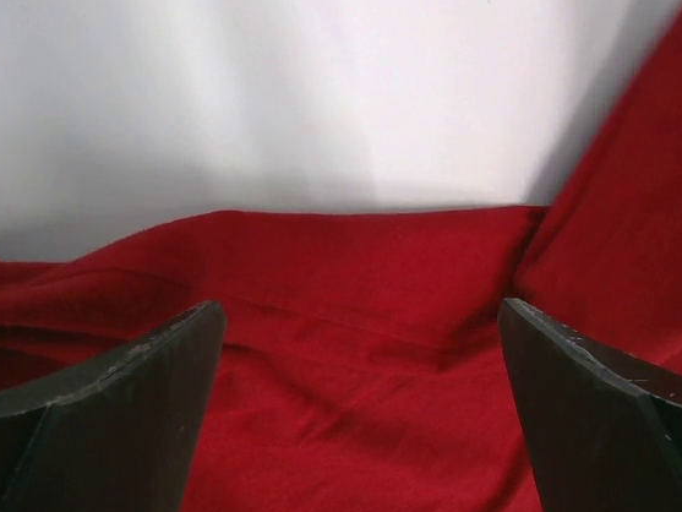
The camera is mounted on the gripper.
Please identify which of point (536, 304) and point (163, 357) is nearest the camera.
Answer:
point (163, 357)
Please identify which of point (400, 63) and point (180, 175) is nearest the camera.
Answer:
point (180, 175)
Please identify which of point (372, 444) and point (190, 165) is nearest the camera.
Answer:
point (190, 165)
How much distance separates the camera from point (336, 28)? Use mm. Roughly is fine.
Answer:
189 mm
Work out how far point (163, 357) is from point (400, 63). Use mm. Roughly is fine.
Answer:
158 mm
